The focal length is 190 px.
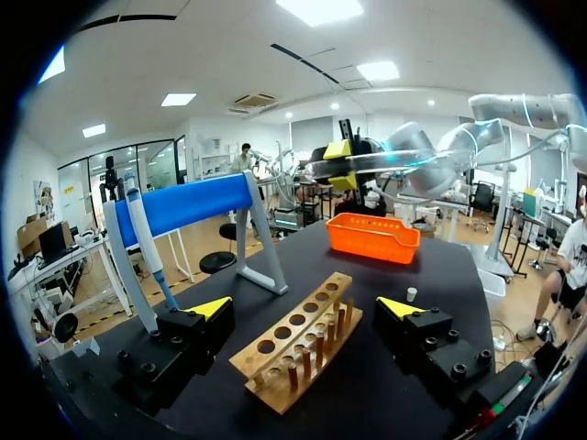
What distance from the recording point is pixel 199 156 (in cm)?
385.8

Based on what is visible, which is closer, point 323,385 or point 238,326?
point 323,385

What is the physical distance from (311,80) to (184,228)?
12.529 ft

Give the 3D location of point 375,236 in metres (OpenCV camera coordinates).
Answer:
(0.205, 0.018, 0.524)

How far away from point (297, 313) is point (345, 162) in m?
0.205

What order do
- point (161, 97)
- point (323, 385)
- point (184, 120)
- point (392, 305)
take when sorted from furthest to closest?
1. point (184, 120)
2. point (161, 97)
3. point (323, 385)
4. point (392, 305)

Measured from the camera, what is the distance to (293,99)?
3777 millimetres

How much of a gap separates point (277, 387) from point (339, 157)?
11.98 inches

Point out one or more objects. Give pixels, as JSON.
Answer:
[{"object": "wooden rack", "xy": [299, 353]}]

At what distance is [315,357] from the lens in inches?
9.79

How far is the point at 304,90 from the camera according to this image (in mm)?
3237

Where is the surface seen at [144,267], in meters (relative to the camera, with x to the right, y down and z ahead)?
(-2.191, 0.520, 1.993)

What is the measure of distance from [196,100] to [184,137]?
147.0cm

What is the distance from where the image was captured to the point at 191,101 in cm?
276.5

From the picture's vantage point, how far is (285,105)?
395.1cm

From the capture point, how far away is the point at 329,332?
252 mm

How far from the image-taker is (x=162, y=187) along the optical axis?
4.509 m

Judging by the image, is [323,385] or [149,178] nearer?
[323,385]
